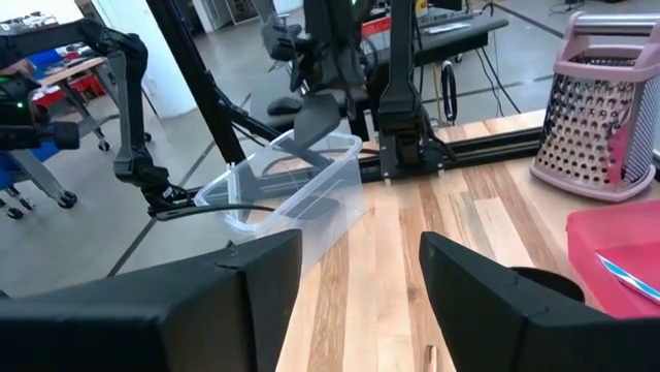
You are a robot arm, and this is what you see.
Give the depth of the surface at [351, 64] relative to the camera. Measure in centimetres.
It's about 44.5 centimetres away.
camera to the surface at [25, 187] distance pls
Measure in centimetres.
That's 341.4 centimetres.
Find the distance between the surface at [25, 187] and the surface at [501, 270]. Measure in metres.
Just about 4.605 metres.
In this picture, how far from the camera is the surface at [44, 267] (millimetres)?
2285 millimetres or so.
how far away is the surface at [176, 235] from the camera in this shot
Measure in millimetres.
Approximately 2206 millimetres.
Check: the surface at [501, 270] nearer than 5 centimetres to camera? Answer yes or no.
No
